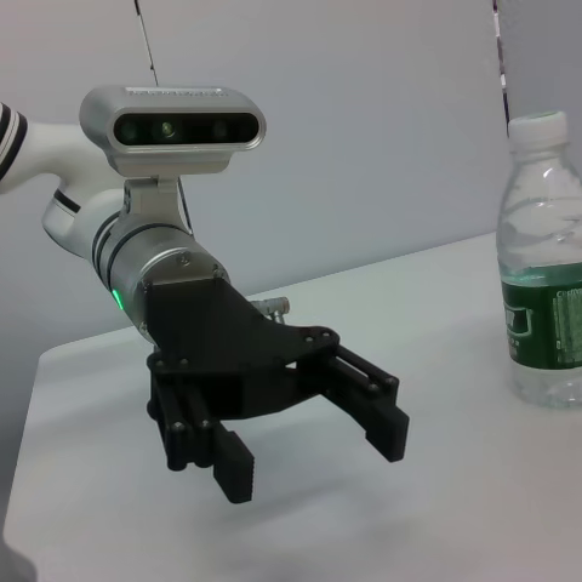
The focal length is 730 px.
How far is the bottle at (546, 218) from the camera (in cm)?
44.4
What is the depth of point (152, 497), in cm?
45.9
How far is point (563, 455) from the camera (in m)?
0.41
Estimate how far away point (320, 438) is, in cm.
49.0
